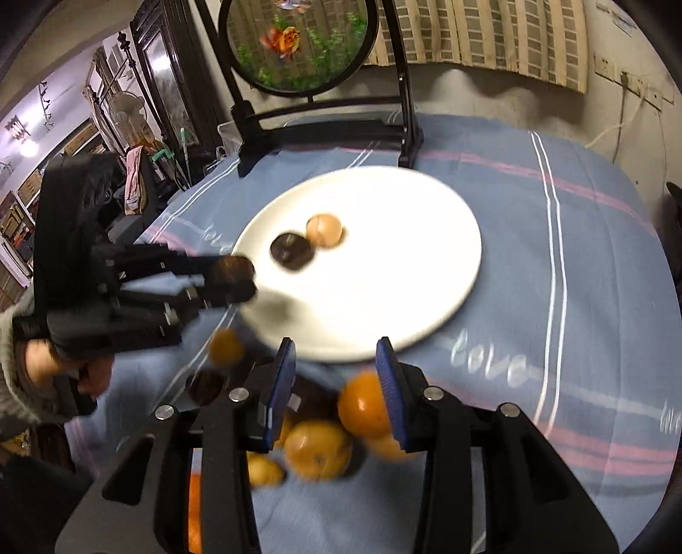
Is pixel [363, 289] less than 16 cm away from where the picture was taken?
No
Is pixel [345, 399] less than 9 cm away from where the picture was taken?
No
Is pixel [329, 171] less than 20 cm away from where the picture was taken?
No
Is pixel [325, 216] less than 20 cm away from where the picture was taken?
No
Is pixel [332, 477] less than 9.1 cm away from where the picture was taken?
No
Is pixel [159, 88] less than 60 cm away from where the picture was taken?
No
